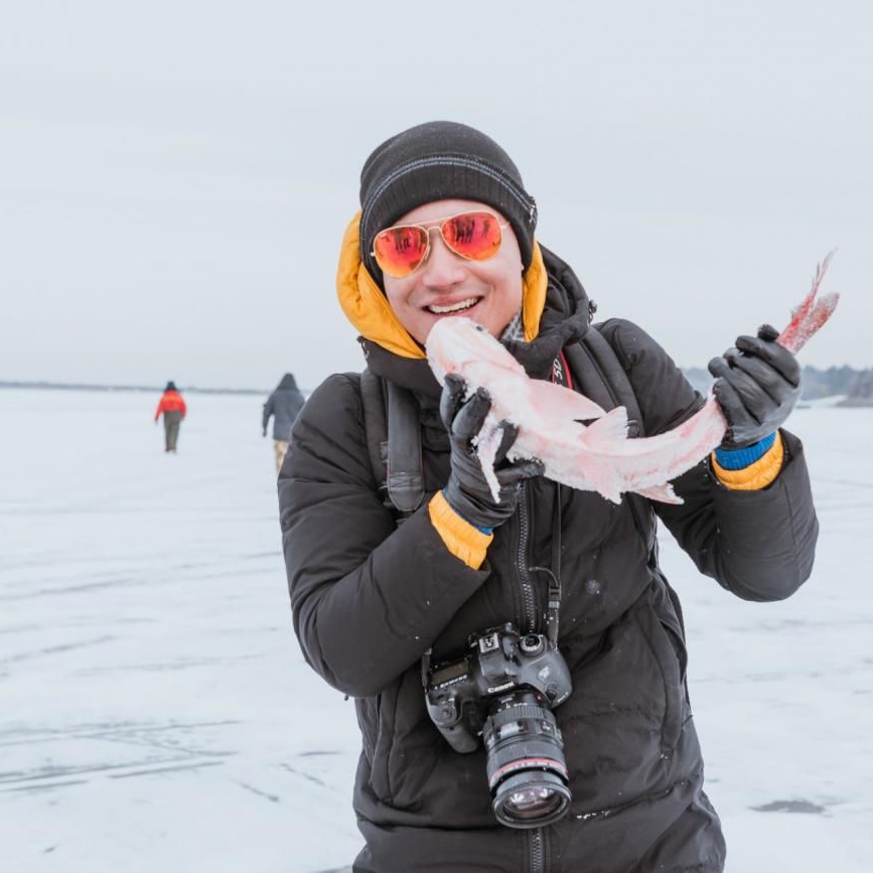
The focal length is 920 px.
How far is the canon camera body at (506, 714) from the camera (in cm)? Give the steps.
Edge pixels: (508, 625), (509, 828)
Physical size ≈ 37.0 cm
Size in the image = √((509 - 508)² + (828 - 625)²) = 203 px
Distance = focal length × physical size / size in the image = 920 × 37.0 / 203 = 167.7 cm
